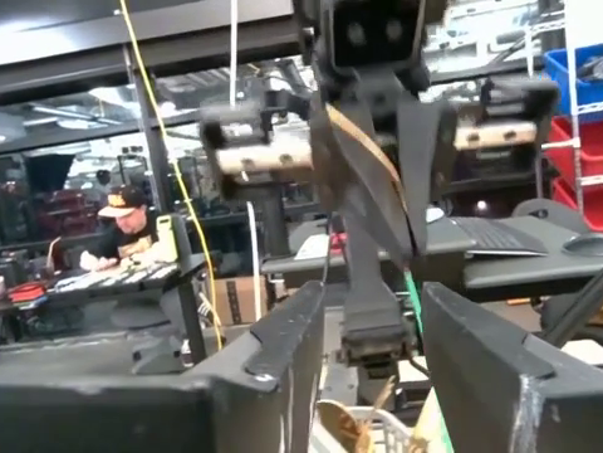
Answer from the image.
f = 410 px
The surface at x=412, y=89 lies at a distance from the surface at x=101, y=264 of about 2.4 m.
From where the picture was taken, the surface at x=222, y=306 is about 3.0 m away.
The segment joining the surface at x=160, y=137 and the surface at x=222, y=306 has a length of 1.4 m.
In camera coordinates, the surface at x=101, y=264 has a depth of 2.3 m.
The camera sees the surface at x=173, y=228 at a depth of 2.4 m.
